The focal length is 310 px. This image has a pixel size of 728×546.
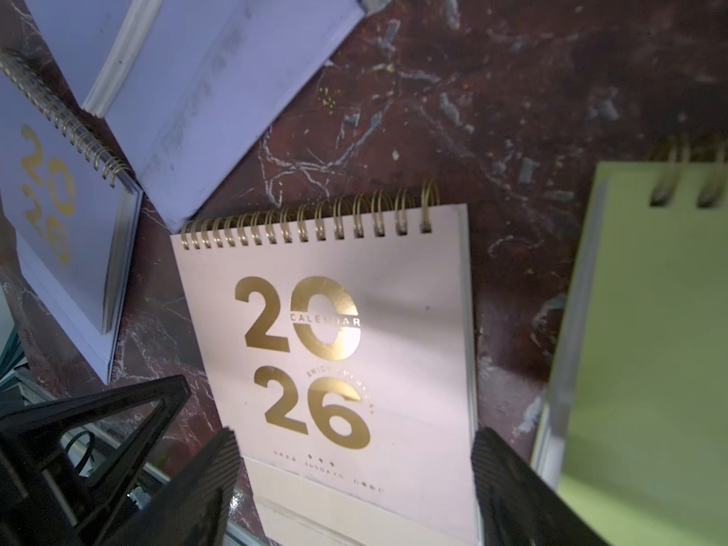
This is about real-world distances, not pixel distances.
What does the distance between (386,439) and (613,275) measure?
0.10 m

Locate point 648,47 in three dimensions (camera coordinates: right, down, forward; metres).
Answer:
(0.073, -0.054, 0.081)

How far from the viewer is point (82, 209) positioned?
0.649 feet

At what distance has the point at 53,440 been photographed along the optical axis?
13.2 cm

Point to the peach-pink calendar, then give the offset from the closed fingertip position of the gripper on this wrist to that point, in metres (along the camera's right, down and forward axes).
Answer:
[396, 331], offset (0.015, -0.028, 0.024)

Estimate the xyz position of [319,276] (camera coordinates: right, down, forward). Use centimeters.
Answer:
(-1.9, 0.1, 13.0)

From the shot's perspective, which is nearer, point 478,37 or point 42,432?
point 478,37

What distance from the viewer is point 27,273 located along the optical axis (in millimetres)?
296

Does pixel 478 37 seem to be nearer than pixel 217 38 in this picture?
Yes

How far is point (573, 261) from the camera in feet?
0.33

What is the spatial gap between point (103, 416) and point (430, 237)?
7.15 inches

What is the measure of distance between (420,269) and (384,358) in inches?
1.55

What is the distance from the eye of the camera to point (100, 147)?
185 mm

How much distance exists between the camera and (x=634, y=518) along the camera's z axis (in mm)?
90

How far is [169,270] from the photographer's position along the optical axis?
0.20m

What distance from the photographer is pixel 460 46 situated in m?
0.10

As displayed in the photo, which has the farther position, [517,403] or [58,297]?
[58,297]

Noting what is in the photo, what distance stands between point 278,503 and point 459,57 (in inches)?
9.65
